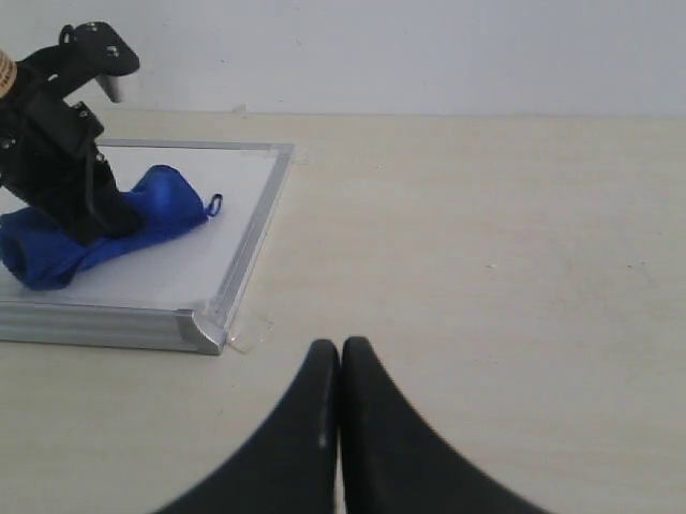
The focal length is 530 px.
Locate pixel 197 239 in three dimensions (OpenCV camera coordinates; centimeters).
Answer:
(-12.2, 0.3, 44.7)

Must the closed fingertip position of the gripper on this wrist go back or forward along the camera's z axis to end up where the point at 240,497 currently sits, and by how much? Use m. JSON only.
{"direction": "back", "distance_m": 0.058}

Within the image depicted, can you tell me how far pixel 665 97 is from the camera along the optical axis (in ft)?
2.014

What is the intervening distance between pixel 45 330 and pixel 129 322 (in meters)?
0.064

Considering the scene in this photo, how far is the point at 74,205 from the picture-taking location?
37.0cm

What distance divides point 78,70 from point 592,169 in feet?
1.532

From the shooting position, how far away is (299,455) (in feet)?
0.237

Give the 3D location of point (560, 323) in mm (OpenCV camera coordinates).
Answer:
(152, 61, 369)

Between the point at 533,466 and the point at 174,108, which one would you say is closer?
the point at 533,466

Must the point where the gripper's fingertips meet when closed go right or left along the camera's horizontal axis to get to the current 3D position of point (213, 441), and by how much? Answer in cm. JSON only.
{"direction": "left", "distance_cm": 7.3}

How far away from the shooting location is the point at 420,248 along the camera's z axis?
0.445 meters

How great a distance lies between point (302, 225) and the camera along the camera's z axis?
47.9 centimetres

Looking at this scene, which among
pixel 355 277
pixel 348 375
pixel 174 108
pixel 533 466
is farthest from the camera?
pixel 174 108

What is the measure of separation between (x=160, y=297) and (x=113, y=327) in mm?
40

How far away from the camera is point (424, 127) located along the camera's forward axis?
2.087 ft

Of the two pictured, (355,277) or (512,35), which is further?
(512,35)

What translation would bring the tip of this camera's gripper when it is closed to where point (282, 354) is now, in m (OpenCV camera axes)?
(-0.039, 0.049, 0.236)

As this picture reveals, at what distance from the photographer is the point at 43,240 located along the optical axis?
15.24 inches

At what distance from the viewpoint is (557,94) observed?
627 mm

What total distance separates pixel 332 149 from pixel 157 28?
269 millimetres

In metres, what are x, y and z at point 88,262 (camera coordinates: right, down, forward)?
(-0.195, 0.021, 0.410)

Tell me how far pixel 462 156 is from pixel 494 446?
1.135 feet

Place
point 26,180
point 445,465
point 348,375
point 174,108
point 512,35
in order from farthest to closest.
point 174,108 → point 512,35 → point 26,180 → point 348,375 → point 445,465

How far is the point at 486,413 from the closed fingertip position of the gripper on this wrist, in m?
0.222

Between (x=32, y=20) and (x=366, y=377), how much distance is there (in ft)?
2.420

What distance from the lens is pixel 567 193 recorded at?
50.4 centimetres
